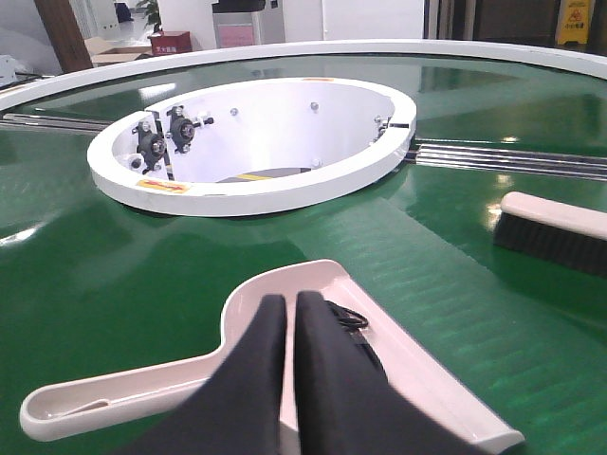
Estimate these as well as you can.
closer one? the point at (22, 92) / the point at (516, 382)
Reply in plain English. The nearer one is the point at (516, 382).
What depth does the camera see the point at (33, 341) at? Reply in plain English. Maybe 0.443 m.
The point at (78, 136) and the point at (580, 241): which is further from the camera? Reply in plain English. The point at (78, 136) is further away.
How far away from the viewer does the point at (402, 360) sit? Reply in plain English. Maybe 0.389 m.
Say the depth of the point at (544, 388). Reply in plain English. Somewhere near 0.358 m.
